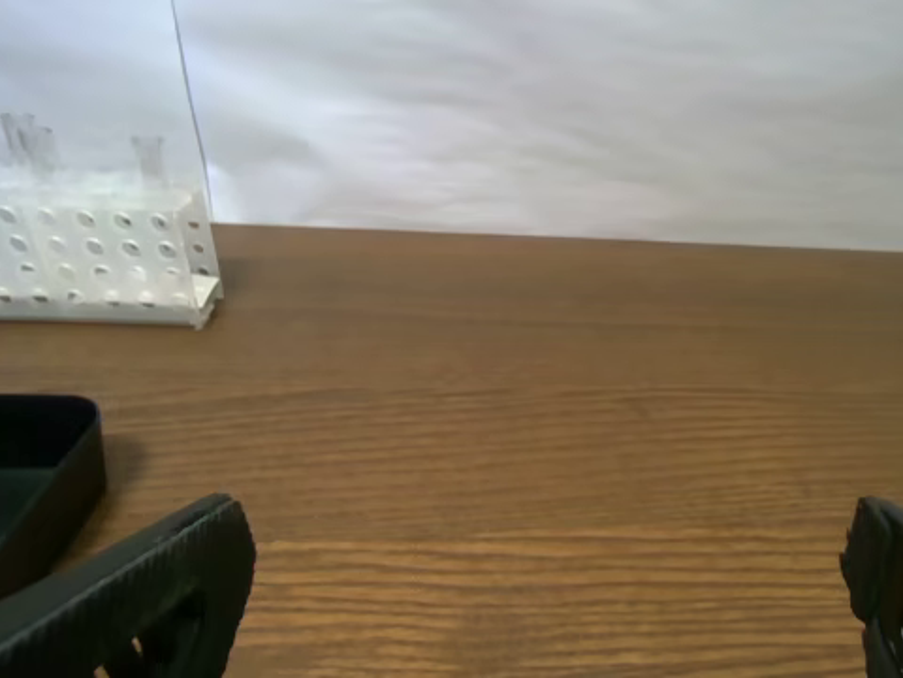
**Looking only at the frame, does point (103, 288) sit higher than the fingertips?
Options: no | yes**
yes

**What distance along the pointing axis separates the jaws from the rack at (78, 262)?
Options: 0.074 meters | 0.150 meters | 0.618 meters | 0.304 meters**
0.304 meters

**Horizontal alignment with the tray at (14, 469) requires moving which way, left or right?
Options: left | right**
left

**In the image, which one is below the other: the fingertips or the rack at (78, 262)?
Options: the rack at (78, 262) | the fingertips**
the fingertips

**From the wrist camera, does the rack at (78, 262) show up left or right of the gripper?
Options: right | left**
left

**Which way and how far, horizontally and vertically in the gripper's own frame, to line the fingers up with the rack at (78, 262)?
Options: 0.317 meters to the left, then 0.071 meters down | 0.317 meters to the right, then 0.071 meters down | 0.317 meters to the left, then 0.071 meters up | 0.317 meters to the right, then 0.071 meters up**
0.317 meters to the left, then 0.071 meters down

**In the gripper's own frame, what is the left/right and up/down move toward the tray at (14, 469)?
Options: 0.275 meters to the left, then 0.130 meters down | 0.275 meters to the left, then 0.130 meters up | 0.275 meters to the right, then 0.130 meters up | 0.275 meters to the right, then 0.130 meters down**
0.275 meters to the left, then 0.130 meters down

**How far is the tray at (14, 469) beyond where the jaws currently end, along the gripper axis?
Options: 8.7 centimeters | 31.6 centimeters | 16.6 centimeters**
16.6 centimeters

